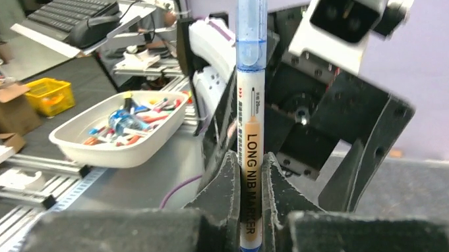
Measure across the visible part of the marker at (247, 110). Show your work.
True size ≈ 1.0 cm
Endpoints: (237, 110), (263, 110)
Size in the image = 263 - 237 = 26 px
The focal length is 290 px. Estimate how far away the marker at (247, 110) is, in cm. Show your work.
Depth = focal length × true size / size in the image = 290 × 1.0 / 26 = 11.2 cm
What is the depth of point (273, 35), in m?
0.194
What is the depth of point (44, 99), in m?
2.704
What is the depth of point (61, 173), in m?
0.741
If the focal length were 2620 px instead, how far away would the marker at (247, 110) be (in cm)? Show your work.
Depth = focal length × true size / size in the image = 2620 × 1.0 / 26 = 100.8 cm
